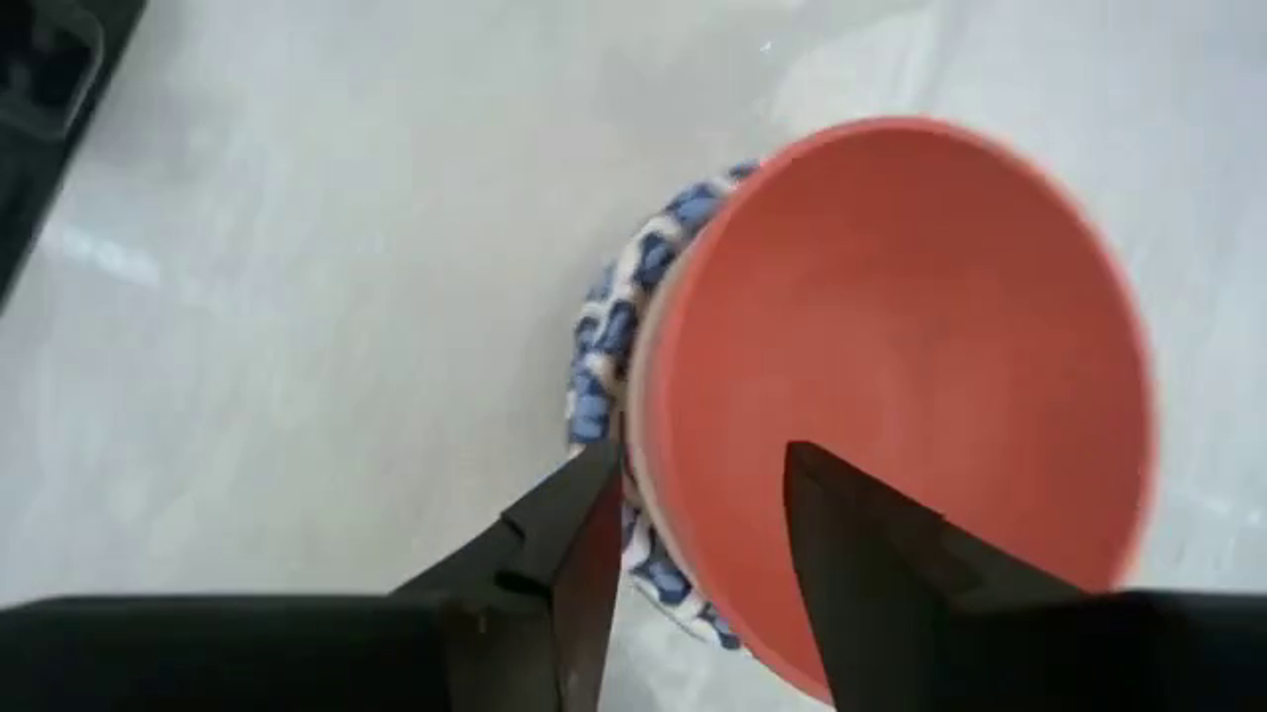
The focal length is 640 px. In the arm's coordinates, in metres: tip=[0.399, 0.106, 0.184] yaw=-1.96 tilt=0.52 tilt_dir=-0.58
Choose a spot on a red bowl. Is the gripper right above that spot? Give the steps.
Red bowl: at (899, 327)
Spot straight below the gripper: (624, 461)
Error right in the image ~ 0.099 m
Error up in the image ~ 0.050 m
Image right, in the arm's axes = (cos(yaw), sin(yaw)) = (cos(-1.96), sin(-1.96)) = (-0.379, -0.925)
Image up, in the arm's axes = (-sin(yaw), cos(yaw)) = (0.925, -0.379)
Move = error right * image right + error up * image up = 0.099 * (-0.379, -0.925) + 0.050 * (0.925, -0.379) = (0.009, -0.111) m
Goal = tip + move = (0.399, 0.106) + (0.009, -0.111) = (0.408, -0.005) m
Length of the move = sqrt(0.009**2 + (-0.111)**2) = 0.111 m
Lined up (within 0.02 m)? 0.111 >= 0.02, so no
